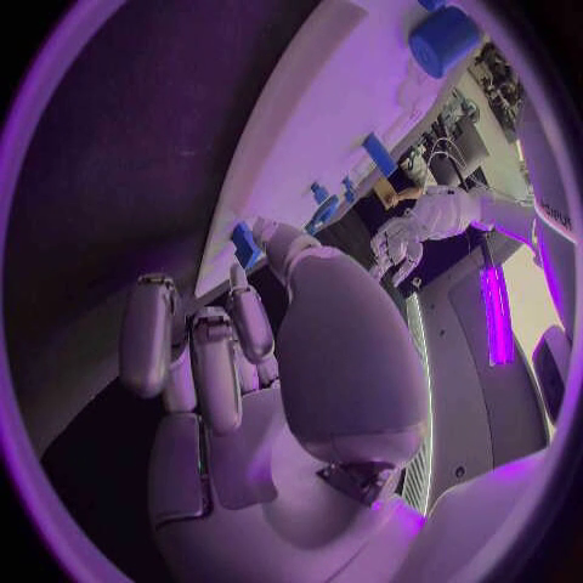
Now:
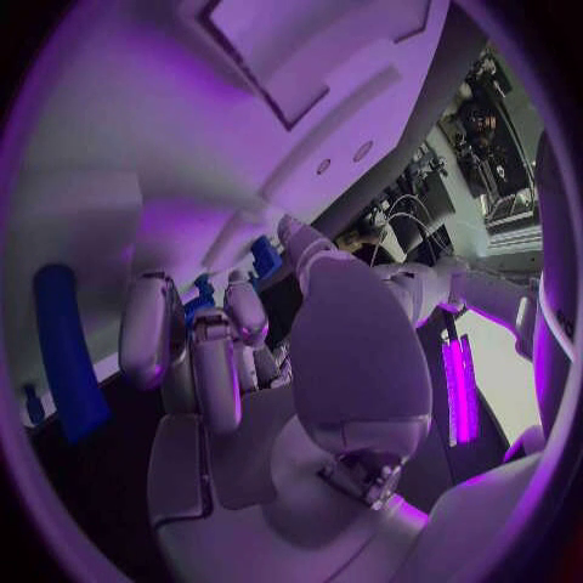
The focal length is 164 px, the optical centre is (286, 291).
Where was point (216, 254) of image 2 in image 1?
[363, 162]
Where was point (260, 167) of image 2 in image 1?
[388, 125]
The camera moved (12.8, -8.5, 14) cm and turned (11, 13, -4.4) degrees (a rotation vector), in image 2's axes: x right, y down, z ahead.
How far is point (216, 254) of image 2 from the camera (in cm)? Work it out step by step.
Same point in image 1: (363, 162)
Lens distortion: too large to triangulate
Depth by eye ≈ 11.6 cm
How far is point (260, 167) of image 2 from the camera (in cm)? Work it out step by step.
Same point in image 1: (388, 125)
Lens distortion: too large to triangulate
Depth by eye ≈ 8.1 cm
